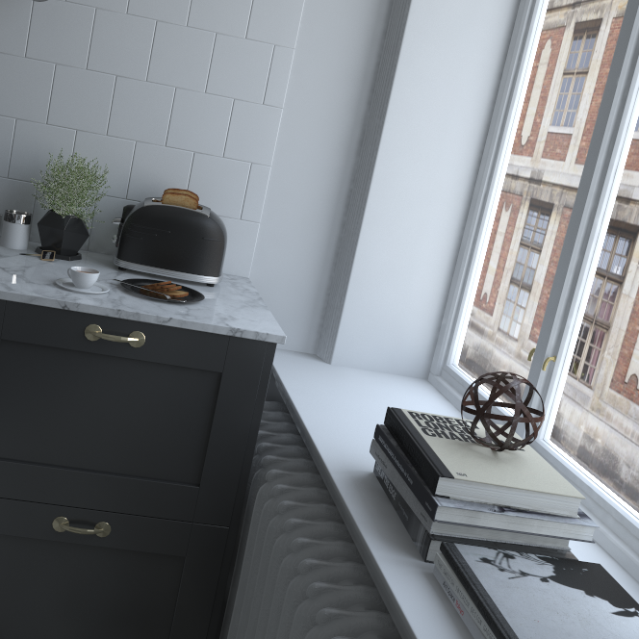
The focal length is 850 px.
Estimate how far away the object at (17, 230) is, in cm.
229.9
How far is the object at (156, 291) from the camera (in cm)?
208.6
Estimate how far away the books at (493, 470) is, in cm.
157.6
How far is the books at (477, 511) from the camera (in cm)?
157.1
